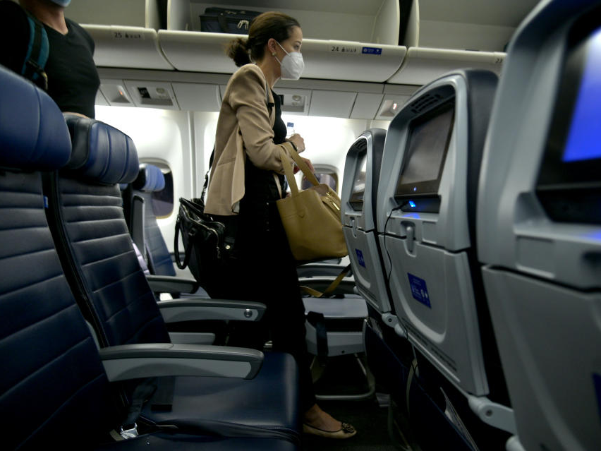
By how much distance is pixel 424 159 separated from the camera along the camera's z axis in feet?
3.27

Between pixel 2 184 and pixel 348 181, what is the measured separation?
1.32m

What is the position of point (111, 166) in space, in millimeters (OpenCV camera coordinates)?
(-689, -215, 1313)

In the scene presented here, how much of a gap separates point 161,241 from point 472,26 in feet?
13.0

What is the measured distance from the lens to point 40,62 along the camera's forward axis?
4.51 ft

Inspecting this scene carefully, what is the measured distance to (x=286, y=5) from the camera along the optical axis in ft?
11.7

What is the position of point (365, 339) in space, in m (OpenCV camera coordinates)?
(0.32, 0.57, 1.73)

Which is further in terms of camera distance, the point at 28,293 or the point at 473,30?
the point at 473,30

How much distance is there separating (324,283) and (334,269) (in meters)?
0.82

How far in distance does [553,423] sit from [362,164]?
52.2 inches

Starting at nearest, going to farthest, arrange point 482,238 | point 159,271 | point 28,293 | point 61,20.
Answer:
1. point 482,238
2. point 28,293
3. point 61,20
4. point 159,271

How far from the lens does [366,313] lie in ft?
7.72

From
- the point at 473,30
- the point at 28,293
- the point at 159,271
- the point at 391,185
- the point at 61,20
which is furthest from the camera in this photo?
the point at 473,30

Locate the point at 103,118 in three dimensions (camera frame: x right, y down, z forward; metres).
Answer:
(-2.56, -1.39, 4.67)

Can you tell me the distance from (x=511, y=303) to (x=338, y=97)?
3512 millimetres

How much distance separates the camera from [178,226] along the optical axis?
1.86 meters

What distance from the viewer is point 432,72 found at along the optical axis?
10.7ft

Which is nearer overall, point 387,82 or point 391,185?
point 391,185

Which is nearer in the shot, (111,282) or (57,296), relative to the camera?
(57,296)

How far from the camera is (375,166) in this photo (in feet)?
4.27

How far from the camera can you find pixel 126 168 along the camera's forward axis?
4.63 feet

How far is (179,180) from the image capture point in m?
4.68

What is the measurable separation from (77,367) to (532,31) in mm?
1245
